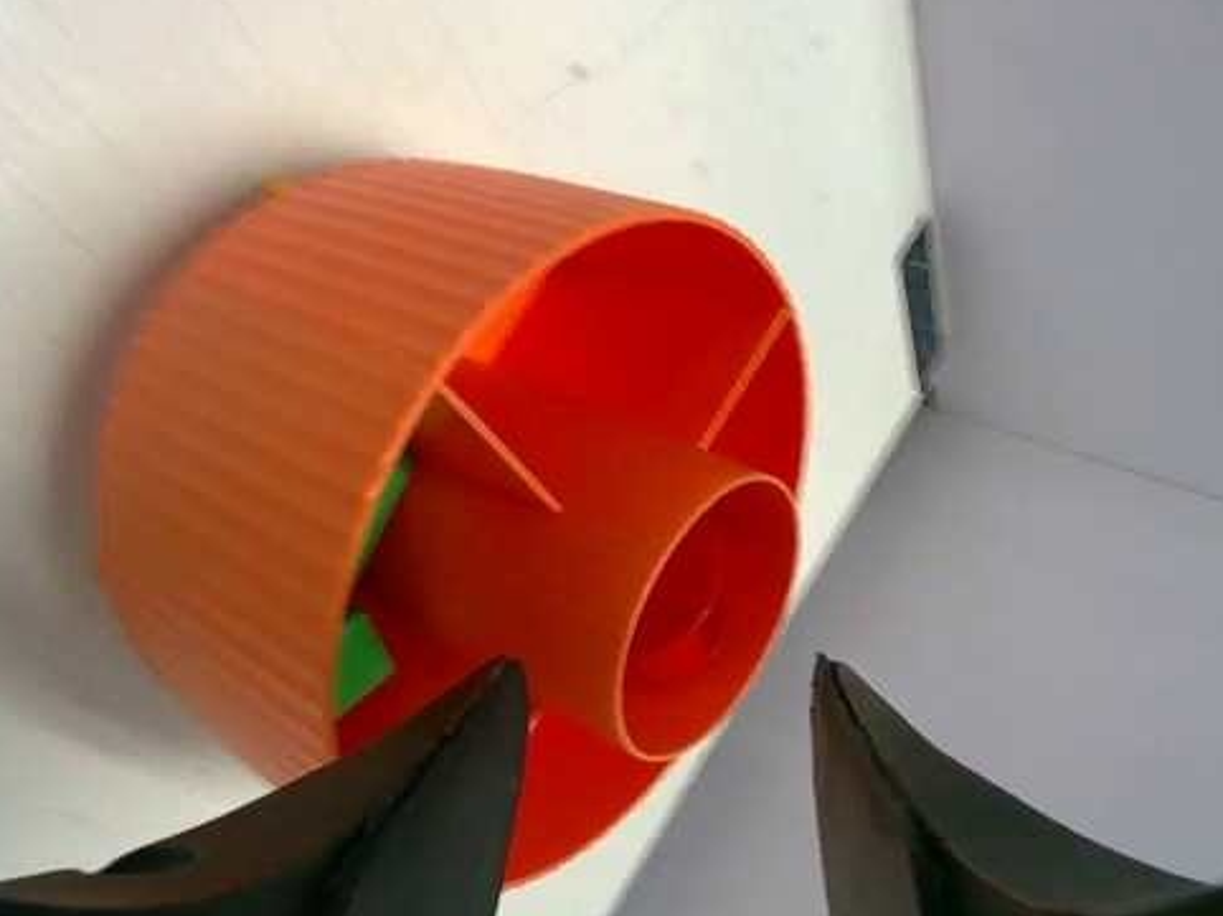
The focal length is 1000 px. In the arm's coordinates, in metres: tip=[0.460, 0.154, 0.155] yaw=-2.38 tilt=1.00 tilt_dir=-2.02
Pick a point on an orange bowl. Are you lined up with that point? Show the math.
Orange bowl: at (227, 478)
Where the gripper would land if it went straight down: (152, 440)
Offset right in the image ≈ -0.018 m (measured parallel to the ground, though from here the point appears right of the landing spot)
Offset up in the image ≈ 0.019 m (measured parallel to the ground, though from here the point appears below the landing spot)
Image right, in the arm's axes = (cos(yaw), sin(yaw)) = (cos(-2.38), sin(-2.38)) = (-0.724, -0.690)
Image up, in the arm's axes = (-sin(yaw), cos(yaw)) = (0.690, -0.724)
Move = offset right × image right + offset up × image up = -0.018 × (-0.724, -0.690) + 0.019 × (0.690, -0.724) = (0.026, -0.001) m
New position = tip + move = (0.460, 0.154) + (0.026, -0.001) = (0.486, 0.153) m
Length of the move = √(0.026² + (-0.001)²) = 0.026 m
Lined up (within 0.02 m)? 0.026 ≥ 0.02, so no
